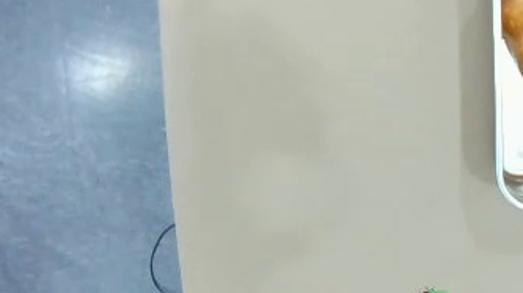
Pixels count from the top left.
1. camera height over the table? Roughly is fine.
40 centimeters
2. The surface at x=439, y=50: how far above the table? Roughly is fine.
0 centimeters
